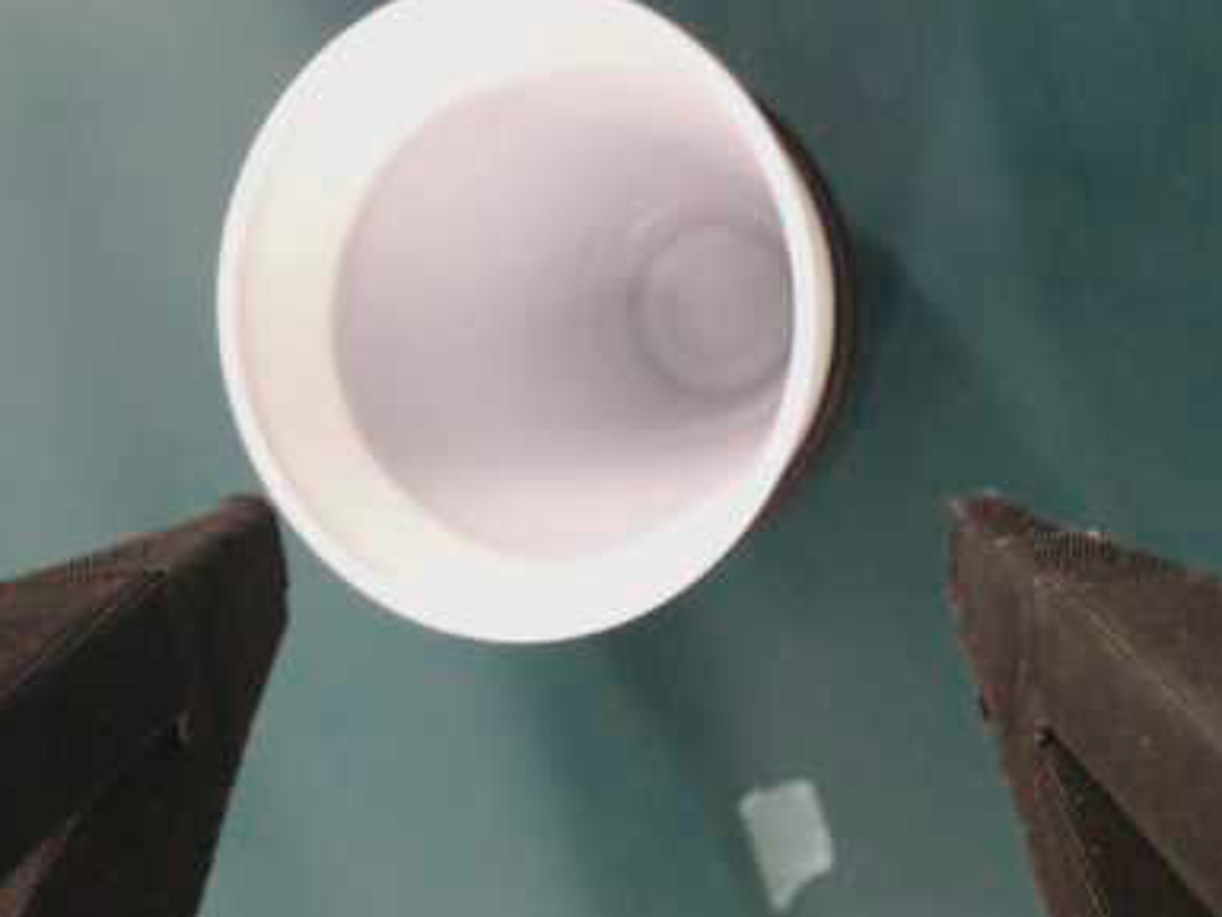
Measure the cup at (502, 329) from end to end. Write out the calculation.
Actual size: about 7.9 cm
Endpoints: (320, 558), (717, 61)
Size in the image = sqrt((717 - 320)^2 + (558 - 61)^2) = 636 px
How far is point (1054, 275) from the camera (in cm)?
32.8
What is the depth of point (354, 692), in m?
0.346
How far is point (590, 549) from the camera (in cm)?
27.9
